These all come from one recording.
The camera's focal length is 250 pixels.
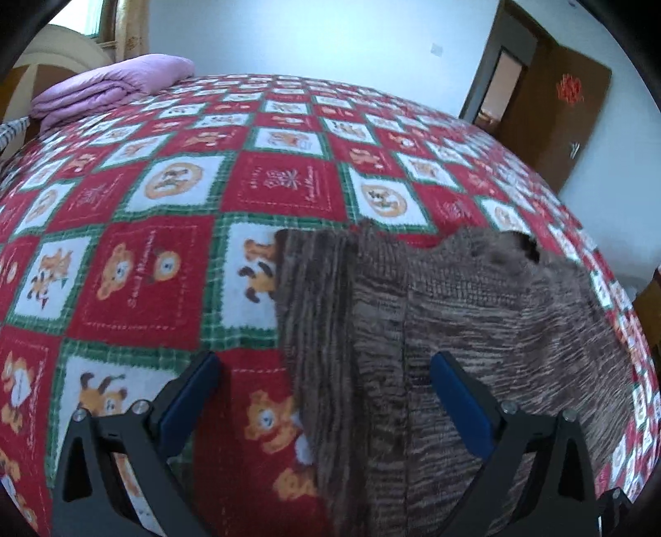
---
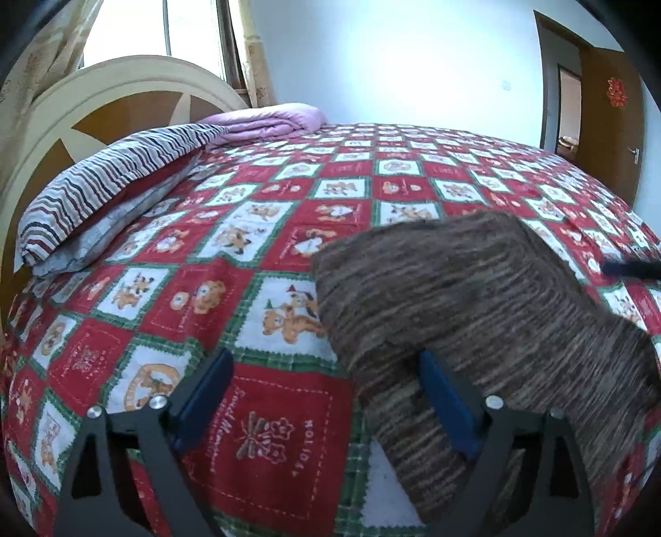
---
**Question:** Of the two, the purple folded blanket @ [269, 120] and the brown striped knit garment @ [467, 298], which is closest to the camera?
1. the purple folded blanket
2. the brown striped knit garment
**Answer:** 2.

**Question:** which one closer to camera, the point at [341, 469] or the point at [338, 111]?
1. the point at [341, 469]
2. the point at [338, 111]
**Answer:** 1.

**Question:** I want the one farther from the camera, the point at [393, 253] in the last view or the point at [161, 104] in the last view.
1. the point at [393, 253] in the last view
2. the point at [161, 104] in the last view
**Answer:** 2.

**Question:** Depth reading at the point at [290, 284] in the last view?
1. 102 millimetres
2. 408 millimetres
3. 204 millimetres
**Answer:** 3.

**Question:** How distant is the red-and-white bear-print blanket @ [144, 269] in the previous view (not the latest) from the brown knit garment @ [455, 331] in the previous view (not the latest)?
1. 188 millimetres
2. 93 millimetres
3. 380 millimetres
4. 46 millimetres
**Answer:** 1.

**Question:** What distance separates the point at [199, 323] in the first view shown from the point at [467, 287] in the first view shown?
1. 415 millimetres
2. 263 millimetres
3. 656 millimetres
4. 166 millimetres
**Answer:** 4.

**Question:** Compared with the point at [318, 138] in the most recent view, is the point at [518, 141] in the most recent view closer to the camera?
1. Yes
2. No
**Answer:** 2.

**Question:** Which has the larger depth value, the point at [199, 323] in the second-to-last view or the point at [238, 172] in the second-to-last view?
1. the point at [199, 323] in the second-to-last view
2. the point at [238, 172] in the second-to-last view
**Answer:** 2.

